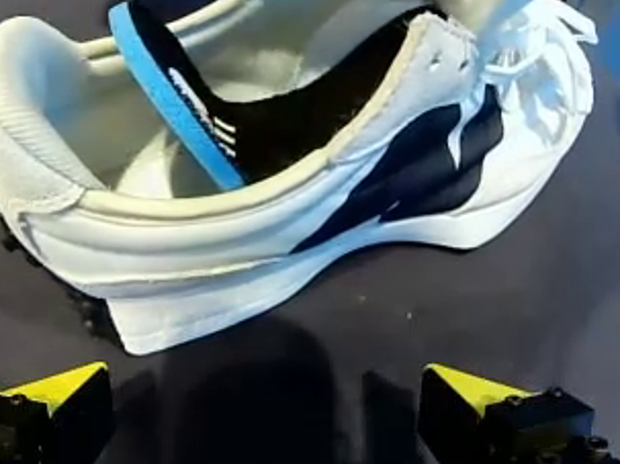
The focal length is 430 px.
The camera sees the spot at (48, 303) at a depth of 165 mm.
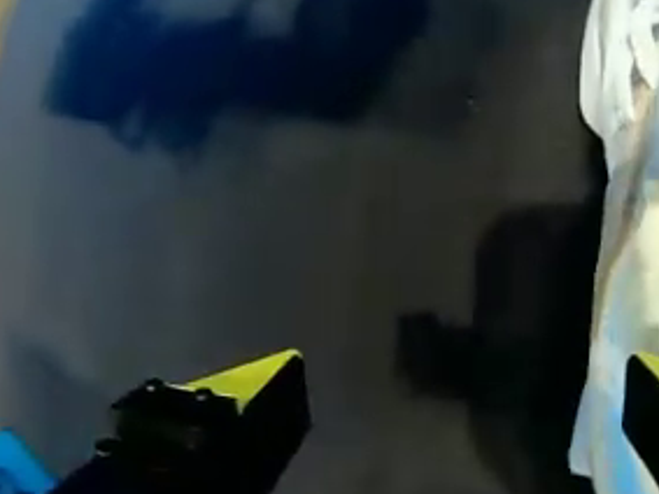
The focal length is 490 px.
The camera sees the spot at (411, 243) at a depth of 248 mm.
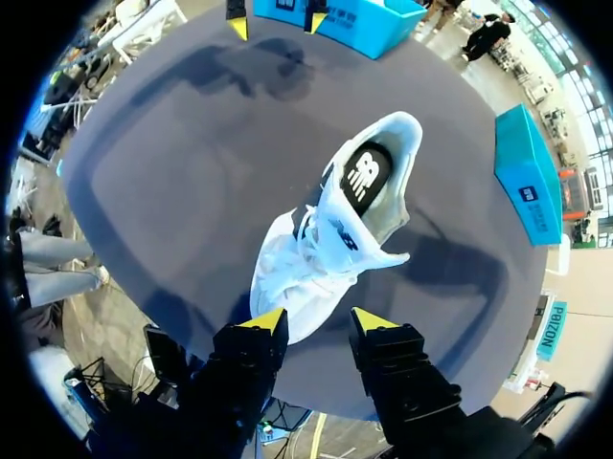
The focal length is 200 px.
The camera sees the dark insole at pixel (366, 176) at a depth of 235 mm.
